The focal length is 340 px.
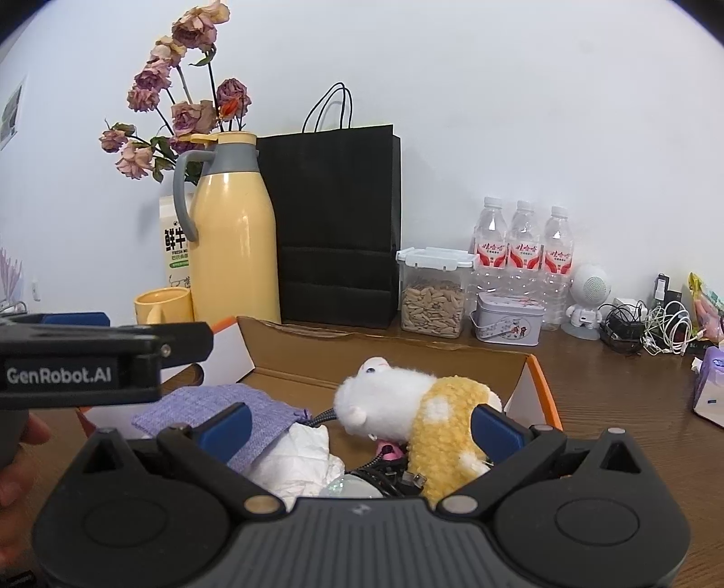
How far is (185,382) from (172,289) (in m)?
0.275

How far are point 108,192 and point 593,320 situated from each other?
1.282 meters

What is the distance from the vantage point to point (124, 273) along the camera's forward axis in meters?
0.811

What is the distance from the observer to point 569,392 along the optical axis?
36.0cm

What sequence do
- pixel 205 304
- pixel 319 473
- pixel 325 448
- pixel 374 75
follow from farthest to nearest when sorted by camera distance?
pixel 374 75 → pixel 205 304 → pixel 325 448 → pixel 319 473

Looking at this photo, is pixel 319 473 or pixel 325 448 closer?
pixel 319 473

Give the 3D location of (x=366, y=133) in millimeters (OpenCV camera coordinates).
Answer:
(6, -300, 461)

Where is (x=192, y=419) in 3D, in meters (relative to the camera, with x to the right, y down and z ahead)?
(-0.126, 0.069, 0.220)

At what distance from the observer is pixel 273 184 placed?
540mm

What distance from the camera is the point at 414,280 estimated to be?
511mm

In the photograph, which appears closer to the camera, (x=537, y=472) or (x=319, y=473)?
(x=537, y=472)

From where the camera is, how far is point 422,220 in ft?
1.971

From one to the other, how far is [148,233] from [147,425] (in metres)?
0.761

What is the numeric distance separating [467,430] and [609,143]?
2.116 feet

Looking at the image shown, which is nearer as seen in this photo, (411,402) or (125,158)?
(411,402)

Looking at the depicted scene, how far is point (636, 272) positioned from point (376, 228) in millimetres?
546

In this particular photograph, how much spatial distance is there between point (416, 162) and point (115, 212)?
33.57 inches

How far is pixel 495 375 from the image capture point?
311mm

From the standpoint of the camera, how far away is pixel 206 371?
326 mm

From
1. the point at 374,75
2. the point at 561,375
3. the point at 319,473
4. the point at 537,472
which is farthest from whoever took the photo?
the point at 374,75

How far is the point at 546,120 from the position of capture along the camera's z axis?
0.474 meters

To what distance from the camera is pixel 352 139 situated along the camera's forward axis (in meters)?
0.473

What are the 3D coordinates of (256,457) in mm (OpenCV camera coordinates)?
(-74, 91, 212)
